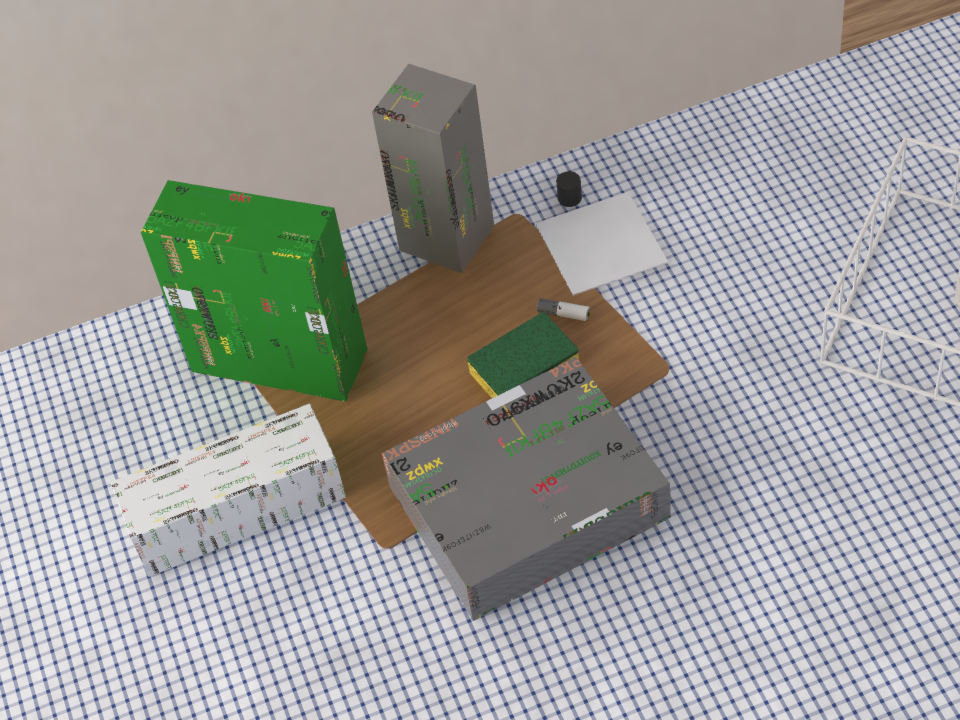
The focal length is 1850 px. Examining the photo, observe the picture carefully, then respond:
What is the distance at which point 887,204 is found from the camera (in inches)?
71.29

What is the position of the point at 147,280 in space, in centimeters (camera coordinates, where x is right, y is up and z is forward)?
(-42.4, 10.1, 235.6)

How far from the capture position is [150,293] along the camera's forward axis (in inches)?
93.53

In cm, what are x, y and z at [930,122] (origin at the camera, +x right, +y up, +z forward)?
(46.7, 24.6, 191.5)

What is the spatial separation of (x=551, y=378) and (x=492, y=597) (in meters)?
0.217

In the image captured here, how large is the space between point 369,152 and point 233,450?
76.0 cm

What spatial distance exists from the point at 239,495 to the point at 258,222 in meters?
0.242

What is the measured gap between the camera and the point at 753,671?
5.118 feet

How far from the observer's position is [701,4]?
2.358 metres

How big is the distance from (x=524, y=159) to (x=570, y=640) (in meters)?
0.997

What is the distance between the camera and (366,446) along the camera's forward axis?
5.685ft

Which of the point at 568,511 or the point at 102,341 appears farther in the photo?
the point at 102,341

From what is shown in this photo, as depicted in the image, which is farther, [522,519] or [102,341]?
[102,341]

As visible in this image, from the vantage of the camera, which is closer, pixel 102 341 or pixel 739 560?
pixel 739 560

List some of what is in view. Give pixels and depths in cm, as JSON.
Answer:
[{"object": "cylinder", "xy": [569, 189], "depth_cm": 186.9}, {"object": "box", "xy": [435, 166], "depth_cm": 173.0}]

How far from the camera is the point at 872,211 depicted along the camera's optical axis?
1744 millimetres

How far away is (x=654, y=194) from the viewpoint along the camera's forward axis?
1891 millimetres

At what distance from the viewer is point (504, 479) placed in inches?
64.07
